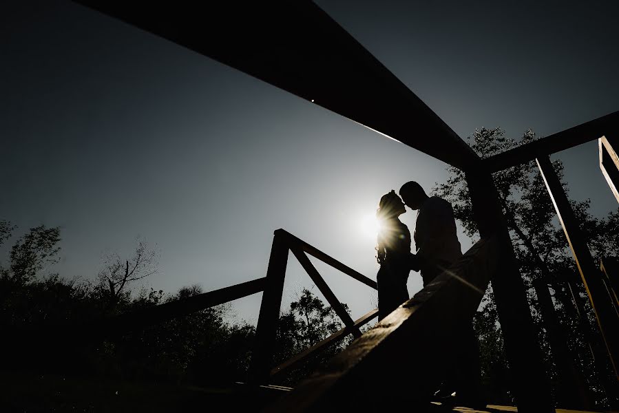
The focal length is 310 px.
Which has the larger depth value, the silhouette of woman near [392, 255] or the silhouette of man near [432, 266]? Use a full sentence. -> Between the silhouette of woman near [392, 255] and the silhouette of man near [432, 266], the object deeper in the scene is the silhouette of woman.
How far off is the surface at [270, 67] from whoever took this picture? Use cm. Use a full sentence. -> From the look of it, the surface at [270, 67] is 102.9 cm from the camera.
Checking: how far is the surface at [228, 47] from my camera right now? Use cm. Use a full sentence. -> The distance between the lens and the surface at [228, 47] is 97.6 cm.
How far off is the silhouette of man near [432, 266] from the vertical wooden post near [268, 310]? Use cm. Use a full sentence. -> The straight-line distance between the vertical wooden post near [268, 310] and the silhouette of man near [432, 266] is 124.6 cm.
Along the viewing direction, how far away is the vertical wooden post near [268, 310]? Use cm. Use a full sentence. -> Seen from the camera, the vertical wooden post near [268, 310] lies at a depth of 219.8 cm.
Find the distance between the surface at [295, 82] and the camera. Use cm. Use a full sentence. -> Relative to the camera, the surface at [295, 82] sits at a depth of 107.2 cm.
Give me the range from the camera to the surface at [312, 66]. Use cm. Use a full sentence. -> From the look of it, the surface at [312, 66] is 103.6 cm from the camera.
